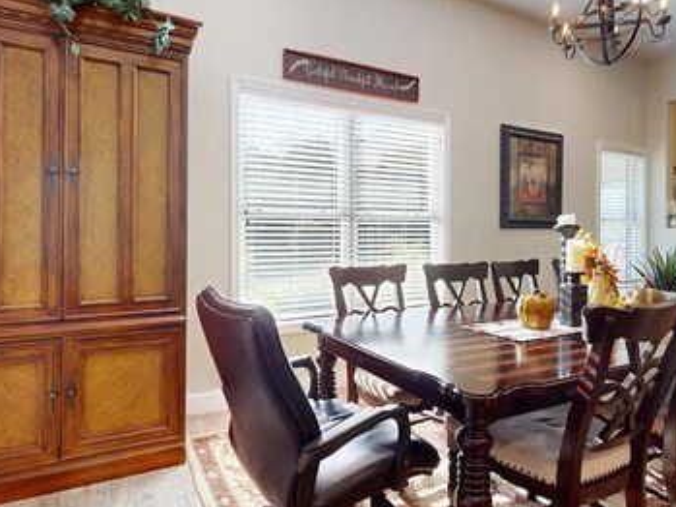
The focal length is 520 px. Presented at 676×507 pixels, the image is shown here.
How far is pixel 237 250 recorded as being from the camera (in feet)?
11.6

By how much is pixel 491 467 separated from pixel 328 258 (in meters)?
2.47

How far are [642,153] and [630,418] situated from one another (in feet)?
18.2

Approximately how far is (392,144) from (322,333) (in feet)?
7.95

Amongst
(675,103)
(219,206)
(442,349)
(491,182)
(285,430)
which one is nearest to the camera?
(285,430)

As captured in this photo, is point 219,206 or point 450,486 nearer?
point 450,486

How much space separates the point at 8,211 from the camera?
88.7 inches

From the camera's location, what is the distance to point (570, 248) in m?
2.50

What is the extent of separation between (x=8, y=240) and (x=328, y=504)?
180cm

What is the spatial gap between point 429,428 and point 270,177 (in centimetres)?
202

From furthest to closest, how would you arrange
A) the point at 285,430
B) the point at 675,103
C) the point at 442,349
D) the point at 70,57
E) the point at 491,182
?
the point at 675,103
the point at 491,182
the point at 70,57
the point at 442,349
the point at 285,430

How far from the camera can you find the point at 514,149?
4.98 meters

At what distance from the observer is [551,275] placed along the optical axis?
17.6ft

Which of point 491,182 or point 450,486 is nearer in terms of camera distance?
point 450,486

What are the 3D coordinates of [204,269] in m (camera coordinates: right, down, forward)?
(-0.89, 0.12, 3.42)

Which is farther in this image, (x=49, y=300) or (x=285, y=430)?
(x=49, y=300)

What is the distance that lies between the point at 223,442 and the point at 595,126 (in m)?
5.09

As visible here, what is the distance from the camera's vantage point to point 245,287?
141 inches

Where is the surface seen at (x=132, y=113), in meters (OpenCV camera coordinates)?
(-1.00, -0.68, 2.54)

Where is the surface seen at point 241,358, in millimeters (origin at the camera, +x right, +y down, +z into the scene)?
(-268, 292, 1399)

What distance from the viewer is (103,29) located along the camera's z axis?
2.45 meters

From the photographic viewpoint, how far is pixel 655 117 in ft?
20.4

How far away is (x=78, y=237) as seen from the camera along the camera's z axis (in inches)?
93.9
